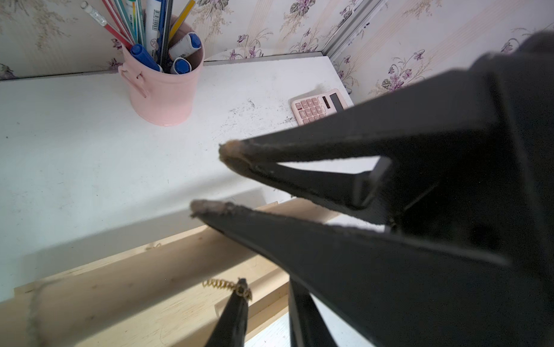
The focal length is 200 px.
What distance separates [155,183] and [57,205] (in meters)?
0.10

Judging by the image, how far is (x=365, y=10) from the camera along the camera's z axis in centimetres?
55.6

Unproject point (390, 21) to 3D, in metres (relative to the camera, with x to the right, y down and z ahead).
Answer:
(0.302, -0.378, 0.543)

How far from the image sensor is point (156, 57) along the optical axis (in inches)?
10.70

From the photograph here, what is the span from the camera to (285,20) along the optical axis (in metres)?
0.47

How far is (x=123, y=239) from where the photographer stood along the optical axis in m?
0.26

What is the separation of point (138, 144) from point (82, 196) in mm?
92

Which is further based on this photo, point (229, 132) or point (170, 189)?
point (229, 132)

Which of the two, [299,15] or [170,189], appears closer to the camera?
[170,189]

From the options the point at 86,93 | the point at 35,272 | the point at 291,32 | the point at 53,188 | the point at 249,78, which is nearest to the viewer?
the point at 35,272

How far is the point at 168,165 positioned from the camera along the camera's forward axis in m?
0.31

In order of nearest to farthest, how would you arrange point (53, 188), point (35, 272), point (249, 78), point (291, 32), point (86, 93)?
point (35, 272)
point (53, 188)
point (86, 93)
point (249, 78)
point (291, 32)

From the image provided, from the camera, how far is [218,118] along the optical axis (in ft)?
1.25

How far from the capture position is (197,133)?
34.9 centimetres

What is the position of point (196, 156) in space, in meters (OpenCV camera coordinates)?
(-0.136, -0.027, 0.337)

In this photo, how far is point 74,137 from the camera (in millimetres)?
262

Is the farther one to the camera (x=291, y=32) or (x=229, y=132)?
(x=291, y=32)

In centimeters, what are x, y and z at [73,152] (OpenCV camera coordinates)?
(-26.8, -2.7, 25.7)

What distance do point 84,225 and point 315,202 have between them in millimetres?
300

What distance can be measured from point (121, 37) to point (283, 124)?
0.31 m

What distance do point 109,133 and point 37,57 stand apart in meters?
0.12

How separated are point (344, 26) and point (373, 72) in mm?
152

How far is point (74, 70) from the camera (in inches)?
11.67
